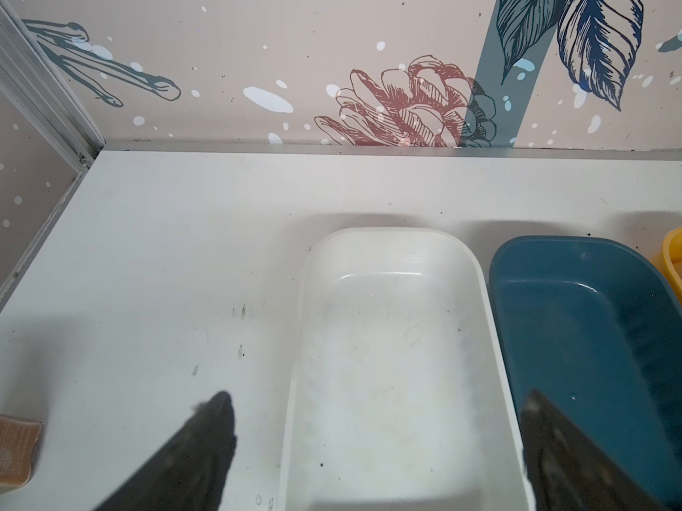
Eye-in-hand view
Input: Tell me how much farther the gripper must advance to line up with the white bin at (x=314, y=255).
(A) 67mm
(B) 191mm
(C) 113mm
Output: B
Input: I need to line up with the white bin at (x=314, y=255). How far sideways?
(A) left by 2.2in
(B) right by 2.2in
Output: A
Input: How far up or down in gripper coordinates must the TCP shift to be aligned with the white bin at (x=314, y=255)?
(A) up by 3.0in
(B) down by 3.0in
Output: B
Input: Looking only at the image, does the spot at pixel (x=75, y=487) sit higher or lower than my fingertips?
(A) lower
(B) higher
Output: A
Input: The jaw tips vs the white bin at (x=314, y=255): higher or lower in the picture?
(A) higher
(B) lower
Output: B
